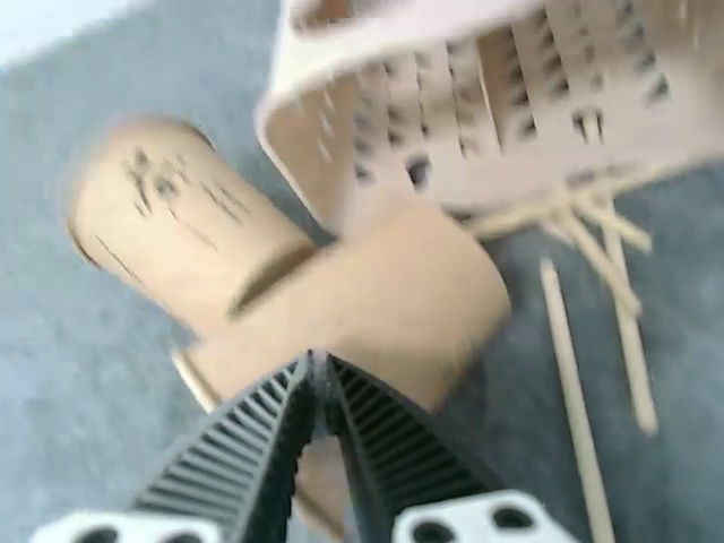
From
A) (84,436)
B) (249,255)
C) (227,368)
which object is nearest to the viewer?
(227,368)

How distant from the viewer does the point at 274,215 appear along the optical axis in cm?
18.8

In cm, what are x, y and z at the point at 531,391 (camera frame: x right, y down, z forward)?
(5.8, 4.1, 17.4)

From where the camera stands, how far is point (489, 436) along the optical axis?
0.564 feet

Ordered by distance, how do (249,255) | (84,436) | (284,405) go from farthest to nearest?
(84,436), (249,255), (284,405)

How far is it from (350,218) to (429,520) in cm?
16.0

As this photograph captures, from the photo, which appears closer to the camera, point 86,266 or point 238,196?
point 238,196

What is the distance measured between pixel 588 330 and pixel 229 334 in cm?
12.1

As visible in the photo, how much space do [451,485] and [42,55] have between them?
17.29 inches

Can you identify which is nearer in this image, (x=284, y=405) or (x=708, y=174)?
(x=284, y=405)

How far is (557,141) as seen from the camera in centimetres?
20.6

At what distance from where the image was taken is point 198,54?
1.046 ft

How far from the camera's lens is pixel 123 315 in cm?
24.6

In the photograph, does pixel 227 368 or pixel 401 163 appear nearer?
pixel 227 368

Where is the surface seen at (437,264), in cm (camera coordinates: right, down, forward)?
(2.4, -0.2, 15.8)

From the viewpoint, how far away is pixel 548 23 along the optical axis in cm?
22.6

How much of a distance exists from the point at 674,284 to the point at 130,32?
36.4 centimetres

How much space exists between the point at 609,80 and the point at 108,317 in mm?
248

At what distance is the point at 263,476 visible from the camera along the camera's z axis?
0.277ft

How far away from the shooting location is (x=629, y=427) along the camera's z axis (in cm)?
16.0

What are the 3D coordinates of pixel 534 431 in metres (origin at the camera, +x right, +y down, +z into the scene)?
(0.057, 0.052, 0.168)

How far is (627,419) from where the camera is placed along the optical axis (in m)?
0.162

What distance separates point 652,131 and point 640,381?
0.097m
